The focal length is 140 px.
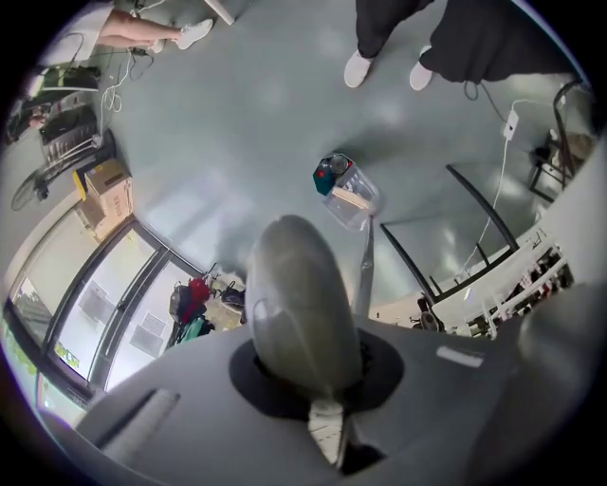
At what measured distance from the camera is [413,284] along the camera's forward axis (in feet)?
5.298

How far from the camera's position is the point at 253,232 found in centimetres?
125.4

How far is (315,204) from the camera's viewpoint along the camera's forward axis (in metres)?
1.004

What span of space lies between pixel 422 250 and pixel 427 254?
12.7cm

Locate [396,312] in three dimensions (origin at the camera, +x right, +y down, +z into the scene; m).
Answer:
(1.815, 1.409, 2.389)

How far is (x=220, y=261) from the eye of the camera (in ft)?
5.471

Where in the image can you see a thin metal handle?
(364, 276)

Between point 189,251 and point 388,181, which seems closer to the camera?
point 388,181

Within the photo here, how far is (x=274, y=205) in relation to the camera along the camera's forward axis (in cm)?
104.4

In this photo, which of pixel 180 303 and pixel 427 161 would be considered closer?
pixel 427 161

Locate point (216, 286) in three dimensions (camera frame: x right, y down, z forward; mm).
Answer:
(-1148, 577, 1646)

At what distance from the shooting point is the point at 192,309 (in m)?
1.318

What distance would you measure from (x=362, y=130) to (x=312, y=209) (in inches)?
23.72

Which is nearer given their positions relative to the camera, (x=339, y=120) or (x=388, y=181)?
(x=339, y=120)

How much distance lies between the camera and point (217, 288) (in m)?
1.641

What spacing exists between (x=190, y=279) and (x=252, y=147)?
5.783 ft

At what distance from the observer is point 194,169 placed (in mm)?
872

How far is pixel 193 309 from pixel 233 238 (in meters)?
1.018
